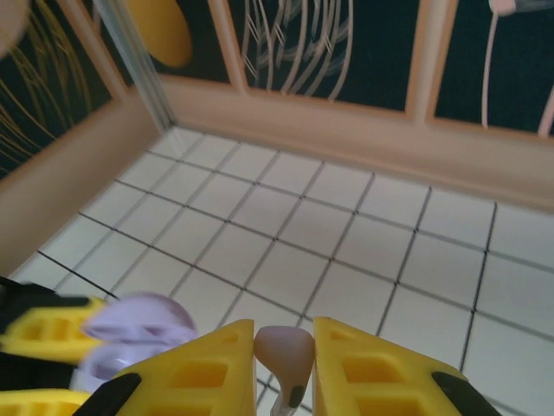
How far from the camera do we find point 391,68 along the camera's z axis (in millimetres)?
507

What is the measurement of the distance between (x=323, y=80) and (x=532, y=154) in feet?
1.11

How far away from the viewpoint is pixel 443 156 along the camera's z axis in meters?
0.57

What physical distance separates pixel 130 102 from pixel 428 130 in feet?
2.12

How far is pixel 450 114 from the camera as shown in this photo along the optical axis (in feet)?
1.68

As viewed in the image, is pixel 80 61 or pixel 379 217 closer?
pixel 379 217

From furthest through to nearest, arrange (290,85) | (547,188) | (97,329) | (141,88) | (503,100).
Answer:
(141,88) > (290,85) > (547,188) > (503,100) > (97,329)

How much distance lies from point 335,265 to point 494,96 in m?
0.32

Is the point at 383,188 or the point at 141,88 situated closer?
the point at 383,188

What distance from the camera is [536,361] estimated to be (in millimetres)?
393

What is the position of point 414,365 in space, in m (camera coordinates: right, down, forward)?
(0.026, 0.030, 0.065)

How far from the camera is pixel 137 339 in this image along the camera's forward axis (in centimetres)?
14.6

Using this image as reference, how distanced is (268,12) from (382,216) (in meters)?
0.38

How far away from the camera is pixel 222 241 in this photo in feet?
1.91

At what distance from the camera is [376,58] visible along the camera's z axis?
1.668 feet

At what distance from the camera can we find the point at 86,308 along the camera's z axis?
160 mm

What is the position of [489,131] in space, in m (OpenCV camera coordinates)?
(0.314, -0.119, 0.501)

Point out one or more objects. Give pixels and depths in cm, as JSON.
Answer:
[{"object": "purple earbud", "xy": [286, 354], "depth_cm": 8.6}]
